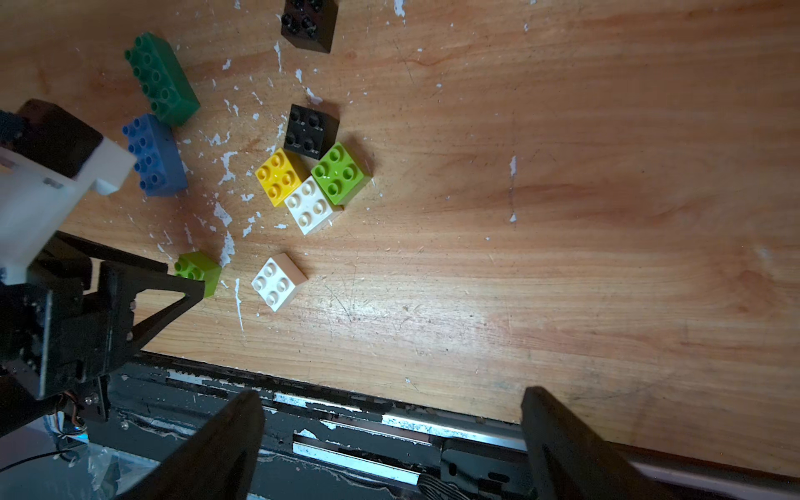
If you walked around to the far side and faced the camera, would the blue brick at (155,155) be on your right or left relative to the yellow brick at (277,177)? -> right
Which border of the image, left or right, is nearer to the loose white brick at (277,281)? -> left
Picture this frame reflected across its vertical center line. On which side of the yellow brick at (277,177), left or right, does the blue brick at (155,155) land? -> right
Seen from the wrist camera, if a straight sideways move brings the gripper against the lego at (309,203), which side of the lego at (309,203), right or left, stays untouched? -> left
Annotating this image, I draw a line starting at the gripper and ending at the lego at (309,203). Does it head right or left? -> left
